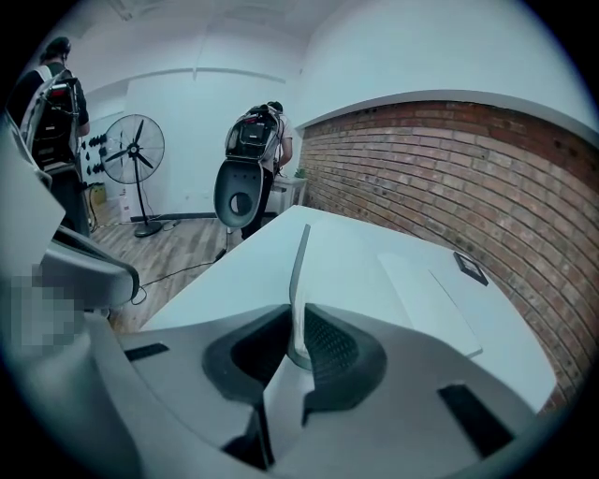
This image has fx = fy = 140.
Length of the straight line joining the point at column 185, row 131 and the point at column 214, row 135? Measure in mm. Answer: around 398 mm
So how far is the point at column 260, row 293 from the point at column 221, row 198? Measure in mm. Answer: around 977 mm
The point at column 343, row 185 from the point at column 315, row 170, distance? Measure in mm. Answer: around 536 mm
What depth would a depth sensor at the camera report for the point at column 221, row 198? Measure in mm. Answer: around 912 mm
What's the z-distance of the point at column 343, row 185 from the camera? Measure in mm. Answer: around 1151 mm
